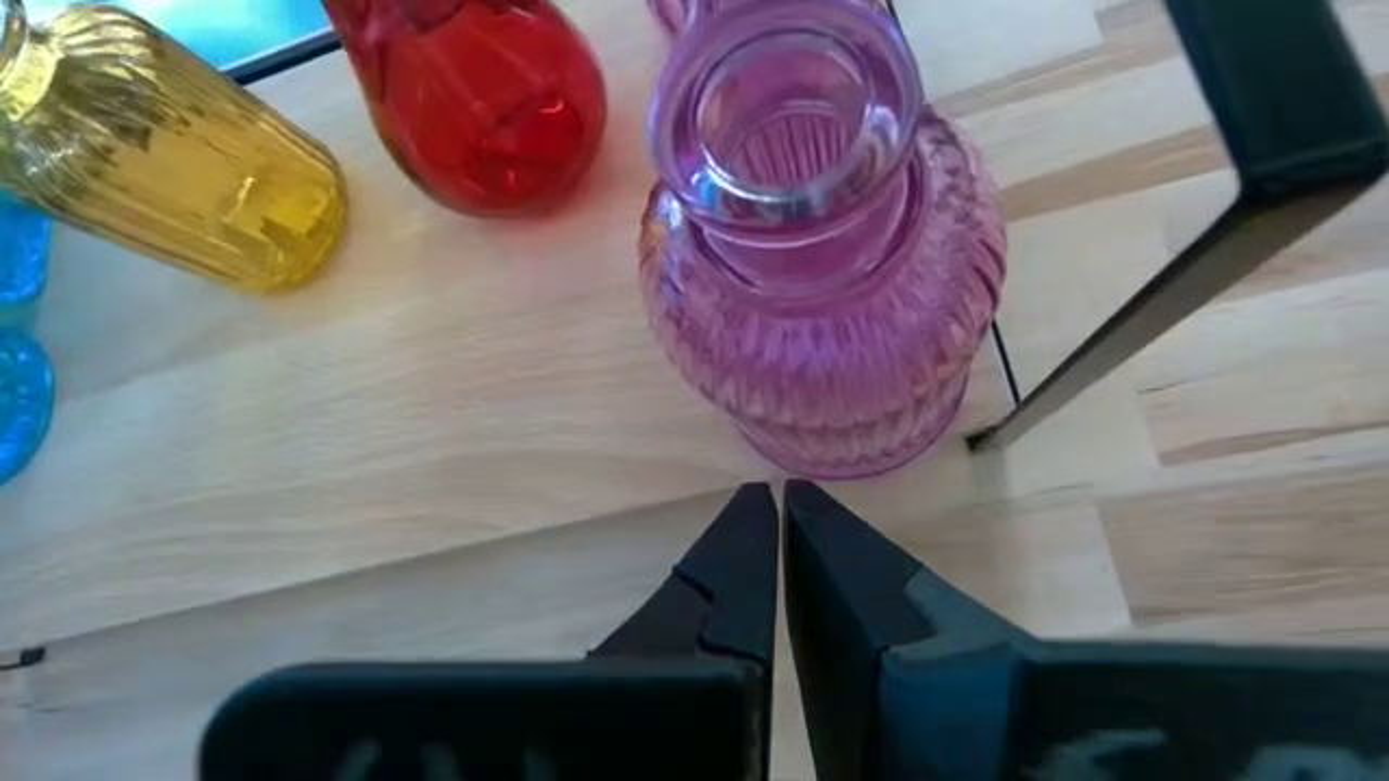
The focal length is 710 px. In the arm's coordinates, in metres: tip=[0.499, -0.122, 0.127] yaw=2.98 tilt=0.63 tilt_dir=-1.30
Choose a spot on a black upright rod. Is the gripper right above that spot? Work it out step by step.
Black upright rod: pixel (1281, 161)
Going straight down, the gripper lands at: (858, 523)
Error right in the picture ≈ 0.053 m
Error up in the picture ≈ 0.027 m
Picture right, in the arm's axes = (cos(yaw), sin(yaw)) = (cos(2.98), sin(2.98)) = (-0.987, 0.161)
Picture up, in the arm's axes = (-sin(yaw), cos(yaw)) = (-0.161, -0.987)
Move = error right × picture right + error up × picture up = 0.053 × (-0.987, 0.161) + 0.027 × (-0.161, -0.987) = (-0.057, -0.018) m
Goal = tip + move = (0.499, -0.122) + (-0.057, -0.018) = (0.442, -0.140) m
Length of the move = √((-0.057)² + (-0.018)²) = 0.060 m
Lined up (within 0.02 m)? 0.060 ≥ 0.02, so no
